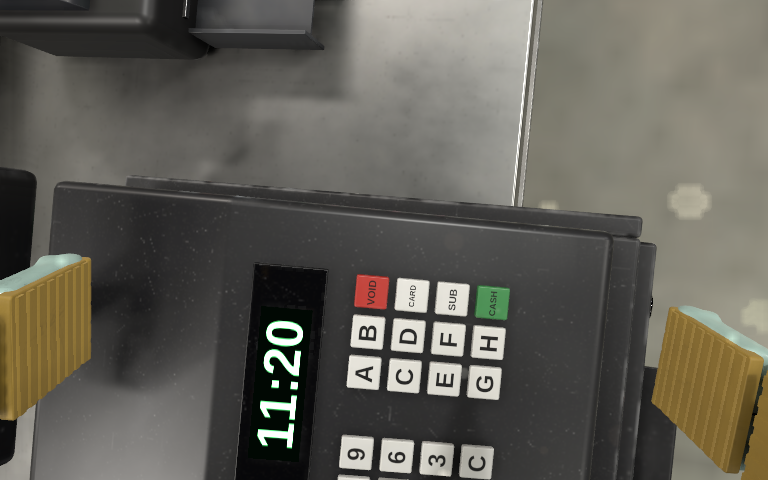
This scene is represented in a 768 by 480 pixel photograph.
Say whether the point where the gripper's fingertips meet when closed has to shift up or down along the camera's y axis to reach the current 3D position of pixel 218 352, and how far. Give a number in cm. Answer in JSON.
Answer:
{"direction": "down", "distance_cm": 3.8}

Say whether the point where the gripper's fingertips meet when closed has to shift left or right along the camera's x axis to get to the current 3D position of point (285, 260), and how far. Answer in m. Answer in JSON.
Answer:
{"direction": "left", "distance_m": 0.057}

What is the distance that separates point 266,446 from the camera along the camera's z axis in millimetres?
374

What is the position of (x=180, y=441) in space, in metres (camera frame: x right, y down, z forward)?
(-0.121, 0.120, 0.380)

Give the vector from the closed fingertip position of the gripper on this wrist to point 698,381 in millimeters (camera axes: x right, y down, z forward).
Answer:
(89, 11, -21)

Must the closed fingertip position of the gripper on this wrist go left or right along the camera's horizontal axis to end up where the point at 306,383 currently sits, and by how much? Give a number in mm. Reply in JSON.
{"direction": "left", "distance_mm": 45}

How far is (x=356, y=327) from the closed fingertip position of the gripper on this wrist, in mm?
178

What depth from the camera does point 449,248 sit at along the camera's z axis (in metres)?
0.379

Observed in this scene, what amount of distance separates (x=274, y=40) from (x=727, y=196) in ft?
3.429

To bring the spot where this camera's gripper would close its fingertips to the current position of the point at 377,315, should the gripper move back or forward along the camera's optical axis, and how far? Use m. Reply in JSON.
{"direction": "forward", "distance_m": 0.180}

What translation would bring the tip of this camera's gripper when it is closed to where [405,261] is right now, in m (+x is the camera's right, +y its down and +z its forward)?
(0.014, -0.016, 0.180)

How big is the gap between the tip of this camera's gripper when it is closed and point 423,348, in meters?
0.187

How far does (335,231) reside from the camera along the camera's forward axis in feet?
1.232

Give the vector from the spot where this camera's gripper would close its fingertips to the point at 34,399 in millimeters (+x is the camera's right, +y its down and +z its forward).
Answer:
(-89, 13, -35)

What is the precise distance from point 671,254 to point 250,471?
1.123 meters

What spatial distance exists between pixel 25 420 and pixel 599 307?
0.585 metres

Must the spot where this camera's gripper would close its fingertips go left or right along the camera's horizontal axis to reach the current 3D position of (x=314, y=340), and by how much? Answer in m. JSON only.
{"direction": "left", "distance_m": 0.040}

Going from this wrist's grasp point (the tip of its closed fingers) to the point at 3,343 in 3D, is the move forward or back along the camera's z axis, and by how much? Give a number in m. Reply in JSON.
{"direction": "back", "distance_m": 0.046}

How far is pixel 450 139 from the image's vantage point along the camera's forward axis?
540 millimetres

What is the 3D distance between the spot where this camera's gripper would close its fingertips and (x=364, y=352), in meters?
0.184
